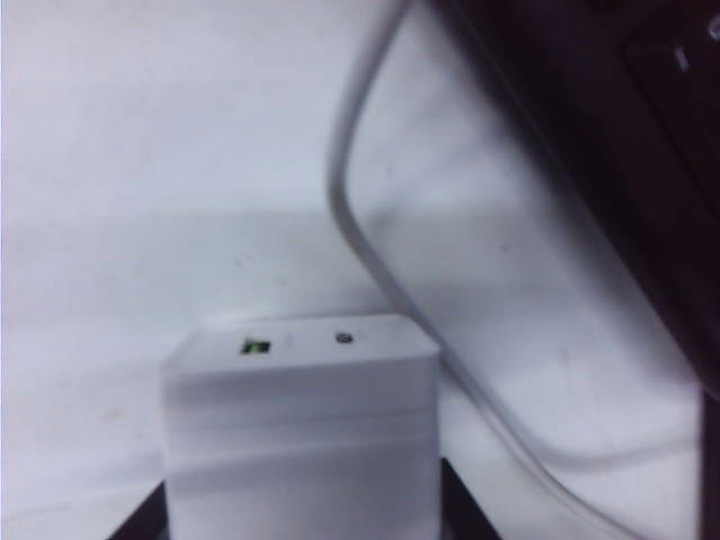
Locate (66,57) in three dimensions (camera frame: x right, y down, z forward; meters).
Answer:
(-0.053, -0.037, 0.091)

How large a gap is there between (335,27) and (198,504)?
3.42 inches

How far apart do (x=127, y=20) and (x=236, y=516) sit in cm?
8.6

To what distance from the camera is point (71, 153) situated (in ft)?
0.306

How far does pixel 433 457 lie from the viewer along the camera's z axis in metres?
0.079

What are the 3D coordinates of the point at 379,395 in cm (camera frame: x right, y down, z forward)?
(0.2, 1.9, 7.7)

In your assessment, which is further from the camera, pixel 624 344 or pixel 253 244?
pixel 624 344

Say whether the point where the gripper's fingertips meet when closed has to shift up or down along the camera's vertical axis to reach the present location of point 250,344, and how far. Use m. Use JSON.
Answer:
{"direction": "up", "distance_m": 0.024}

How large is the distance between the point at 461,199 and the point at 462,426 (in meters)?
0.052

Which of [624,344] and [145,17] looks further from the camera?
[624,344]

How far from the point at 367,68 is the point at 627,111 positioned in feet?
0.158

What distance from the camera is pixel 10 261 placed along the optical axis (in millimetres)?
94

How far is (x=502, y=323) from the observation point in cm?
11.7

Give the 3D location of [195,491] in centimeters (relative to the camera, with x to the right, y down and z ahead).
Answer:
(-2.5, 3.2, 7.4)

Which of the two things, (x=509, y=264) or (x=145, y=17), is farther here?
(x=509, y=264)

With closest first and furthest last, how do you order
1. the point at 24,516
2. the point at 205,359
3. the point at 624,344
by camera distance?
the point at 205,359 → the point at 24,516 → the point at 624,344

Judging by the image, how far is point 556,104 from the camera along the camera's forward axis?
89 mm

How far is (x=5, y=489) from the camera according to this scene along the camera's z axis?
0.099 m

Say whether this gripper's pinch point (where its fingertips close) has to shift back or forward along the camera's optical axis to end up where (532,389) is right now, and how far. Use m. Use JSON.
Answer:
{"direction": "forward", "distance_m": 0.026}

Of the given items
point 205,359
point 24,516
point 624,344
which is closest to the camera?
point 205,359

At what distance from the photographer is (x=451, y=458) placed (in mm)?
119

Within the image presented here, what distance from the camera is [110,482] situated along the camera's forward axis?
0.103 m

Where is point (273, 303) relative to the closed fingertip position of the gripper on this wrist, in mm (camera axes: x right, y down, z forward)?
(-10, -30, 9)

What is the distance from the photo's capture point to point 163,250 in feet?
0.325

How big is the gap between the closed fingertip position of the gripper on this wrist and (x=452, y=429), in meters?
0.037

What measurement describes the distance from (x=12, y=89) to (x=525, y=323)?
112 mm

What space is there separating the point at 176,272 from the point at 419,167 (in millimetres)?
54
